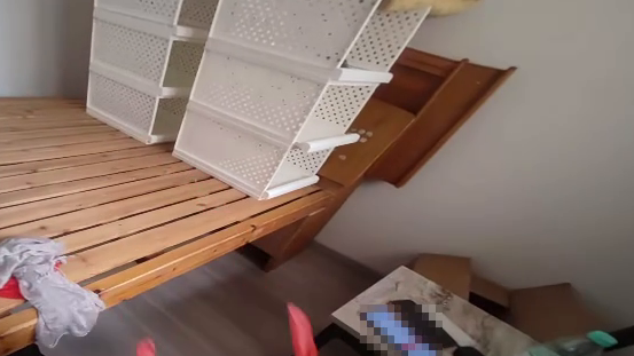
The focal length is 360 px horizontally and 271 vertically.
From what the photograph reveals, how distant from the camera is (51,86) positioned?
1.379m

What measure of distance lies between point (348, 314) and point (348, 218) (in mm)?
866

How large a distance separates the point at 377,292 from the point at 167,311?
2.172 ft

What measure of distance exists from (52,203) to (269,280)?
0.980 meters

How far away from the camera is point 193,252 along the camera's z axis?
749 mm

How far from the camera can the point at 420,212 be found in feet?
5.854

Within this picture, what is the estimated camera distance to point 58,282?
0.463m

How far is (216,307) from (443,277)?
0.762 m

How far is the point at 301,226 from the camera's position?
51.86 inches

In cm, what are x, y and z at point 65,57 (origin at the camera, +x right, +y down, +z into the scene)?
(-104.3, -70.9, 139.0)

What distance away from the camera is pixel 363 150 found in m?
1.380

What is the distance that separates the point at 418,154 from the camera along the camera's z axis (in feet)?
4.592

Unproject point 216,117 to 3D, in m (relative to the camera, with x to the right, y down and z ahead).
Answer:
(-0.298, -0.245, 1.089)

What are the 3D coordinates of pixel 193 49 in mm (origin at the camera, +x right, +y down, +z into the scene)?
(-457, -636, 1369)

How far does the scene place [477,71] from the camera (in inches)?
51.80

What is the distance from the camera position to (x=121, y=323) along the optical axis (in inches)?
35.22

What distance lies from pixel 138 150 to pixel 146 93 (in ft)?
0.799
